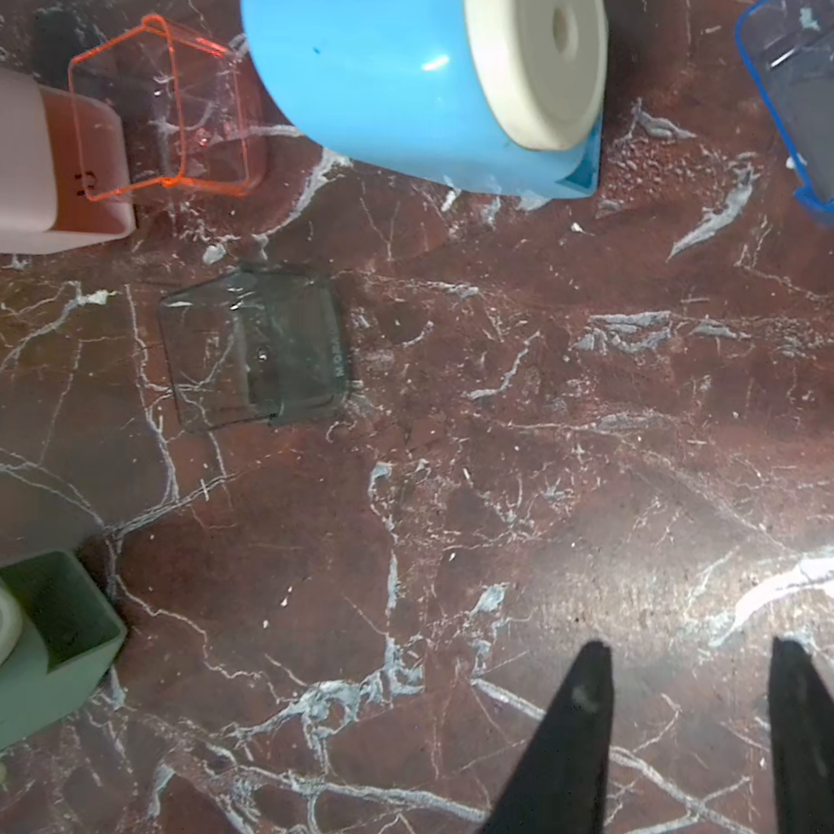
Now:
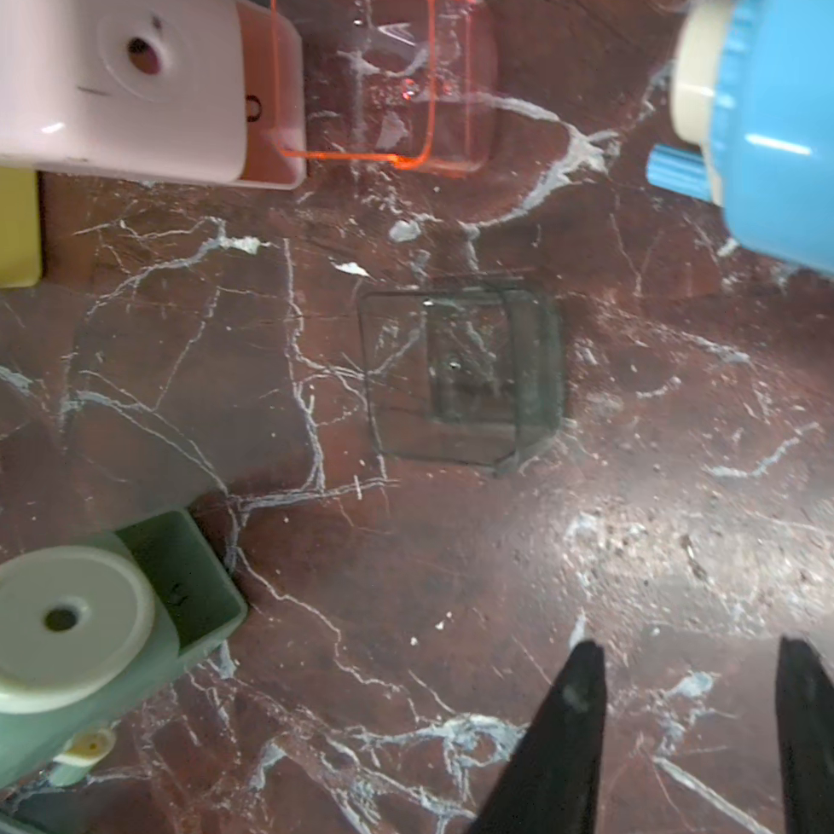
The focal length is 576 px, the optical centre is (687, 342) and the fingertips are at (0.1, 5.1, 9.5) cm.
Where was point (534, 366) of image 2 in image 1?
[321, 341]
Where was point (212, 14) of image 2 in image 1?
[14, 96]
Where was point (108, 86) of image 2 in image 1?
out of view
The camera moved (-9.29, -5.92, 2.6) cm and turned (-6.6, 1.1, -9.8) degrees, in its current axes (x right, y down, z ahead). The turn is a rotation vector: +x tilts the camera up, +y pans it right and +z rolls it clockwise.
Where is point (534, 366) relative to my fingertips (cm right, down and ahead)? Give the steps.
In image 1: (321, 341)
Lens distortion: small
Without the rotation = (321, 341) rotated by (6.6, -1.1, 9.8) degrees = (312, 209)
Shift in x = 312 − 534 = -222 px
Pixels from centre = 312 − 687 = -375 px
Depth = (focal length × move right − pixels from centre × move ahead) / shift = (576 × (-9.29) − (-375) × 2.6) / (-222) = (-5351.04 − (-975)) / (-222) = -4376.04 / (-222) = 19.7 cm
Right of the camera = (x − centre x) × depth / focal length = (534 − 687) × 19.7 / 576 = -5.2 cm
Down from the camera = (y − centre y) × depth / focal length = (366 − 342) × 19.7 / 576 = 0.8 cm
From the fingertips = (right, down, depth) − fingertips = (-5.2, 0.8, 19.7) − (0.1, 5.1, 9.5) = (-5.3, -4.3, 10.2) cm
Would closing now pinch that exact spot? no
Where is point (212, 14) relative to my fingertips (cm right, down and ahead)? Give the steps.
In image 1: (14, 96)
Lens distortion: small
Without the rotation = (14, 96) rotated by (6.6, -1.1, 9.8) degrees = (0, -120)
Shift in x = 0 − 212 = -212 px
Pixels from centre = 0 − 687 = -687 px
Depth = (focal length × move right − pixels from centre × move ahead) / shift = (576 × (-9.29) − (-687) × 2.6) / (-212) = (-5351.04 − (-1786.2)) / (-212) = -3564.84 / (-212) = 16.8 cm
Right of the camera ≈ -13.9 cm
Down from the camera ≈ -9.0 cm
From the fingertips = (right, down, depth) − fingertips = (-13.9, -9.0, 16.8) − (0.1, 5.1, 9.5) = (-14.0, -14.1, 7.3) cm
Would closing now pinch that exact spot? no
